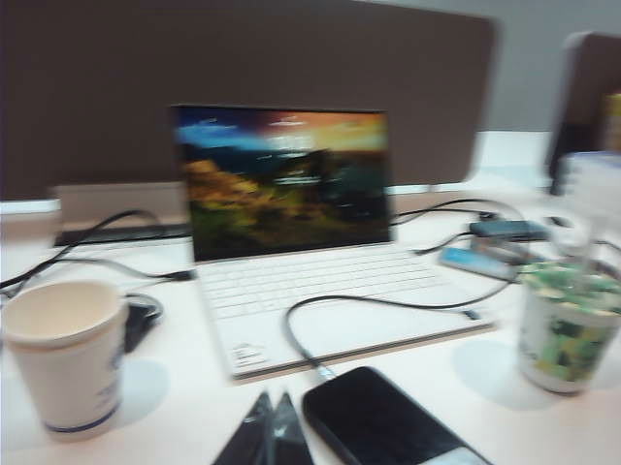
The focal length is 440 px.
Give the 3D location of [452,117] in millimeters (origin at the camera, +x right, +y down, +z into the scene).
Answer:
(262, -228, 865)

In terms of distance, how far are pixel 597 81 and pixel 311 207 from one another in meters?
0.772

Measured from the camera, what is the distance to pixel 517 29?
2630 millimetres

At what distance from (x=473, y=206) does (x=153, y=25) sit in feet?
2.088

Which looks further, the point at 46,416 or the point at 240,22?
the point at 240,22

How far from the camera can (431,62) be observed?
0.799 m

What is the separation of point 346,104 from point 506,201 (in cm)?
40.5

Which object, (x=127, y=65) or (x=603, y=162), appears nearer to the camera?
(x=127, y=65)

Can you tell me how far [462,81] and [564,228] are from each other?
32.9 centimetres

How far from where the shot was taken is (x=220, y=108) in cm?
55.7

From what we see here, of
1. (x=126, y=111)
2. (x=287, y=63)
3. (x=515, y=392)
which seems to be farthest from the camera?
(x=287, y=63)

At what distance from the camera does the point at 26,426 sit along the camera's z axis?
0.314 meters

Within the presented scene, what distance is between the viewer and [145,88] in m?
0.646

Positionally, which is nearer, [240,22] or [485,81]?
[240,22]

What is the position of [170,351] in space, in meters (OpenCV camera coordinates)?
(-0.135, 0.107, 0.402)

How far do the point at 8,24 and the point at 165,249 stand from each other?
13.61 inches

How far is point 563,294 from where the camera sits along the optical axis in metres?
0.365

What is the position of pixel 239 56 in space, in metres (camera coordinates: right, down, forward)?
(-0.122, -0.271, 0.676)

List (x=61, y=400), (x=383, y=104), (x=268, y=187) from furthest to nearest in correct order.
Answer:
(x=383, y=104) > (x=268, y=187) > (x=61, y=400)

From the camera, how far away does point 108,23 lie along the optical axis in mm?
597

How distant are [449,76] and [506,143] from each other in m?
0.879

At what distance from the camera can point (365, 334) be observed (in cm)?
43.7

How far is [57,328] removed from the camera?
31.2cm
